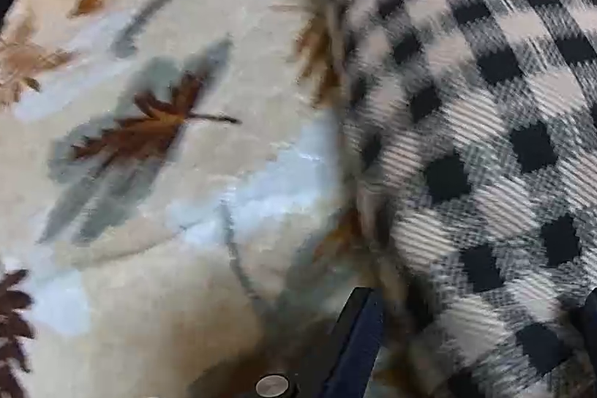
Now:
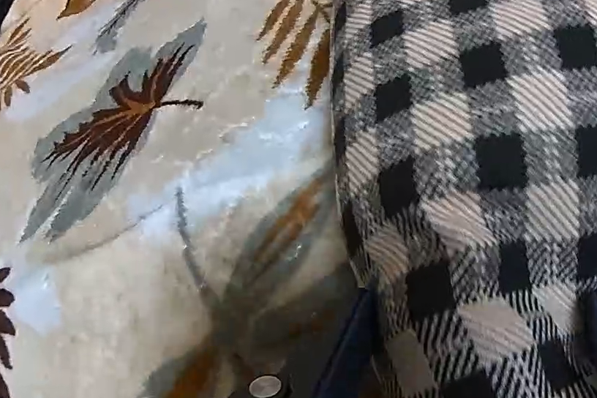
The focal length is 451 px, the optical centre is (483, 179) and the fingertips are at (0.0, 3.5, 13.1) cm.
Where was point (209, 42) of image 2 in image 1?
[237, 59]
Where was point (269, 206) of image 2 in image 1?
[317, 223]
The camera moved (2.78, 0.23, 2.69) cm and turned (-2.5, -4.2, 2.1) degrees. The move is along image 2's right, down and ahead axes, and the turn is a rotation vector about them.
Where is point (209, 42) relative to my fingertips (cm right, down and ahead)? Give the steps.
Same point in image 1: (237, 59)
Lens distortion: too large to triangulate
Depth ≈ 23.1 cm
Right of the camera ≈ -16.9 cm
Down from the camera ≈ -8.5 cm
Offset = (right, down, depth) - fingertips = (-16.9, -8.5, 23.1) - (0.0, 3.5, 13.1) = (-16.9, -12.0, 10.0) cm
Between the fingers? no
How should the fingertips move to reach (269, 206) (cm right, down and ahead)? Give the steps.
Same point in image 1: (317, 223)
Lens distortion: too large to triangulate
Depth ≈ 16.6 cm
Right of the camera ≈ -8.6 cm
Down from the camera ≈ 1.1 cm
Offset = (right, down, depth) - fingertips = (-8.6, 1.1, 16.6) - (0.0, 3.5, 13.1) = (-8.6, -2.4, 3.5) cm
Between the fingers? no
